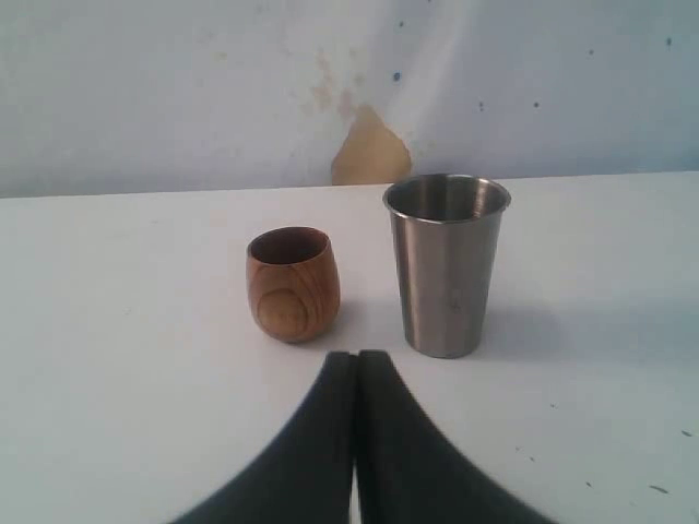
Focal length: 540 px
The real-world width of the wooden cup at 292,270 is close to 6.8 cm.
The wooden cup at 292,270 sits 37.8 cm from the camera.
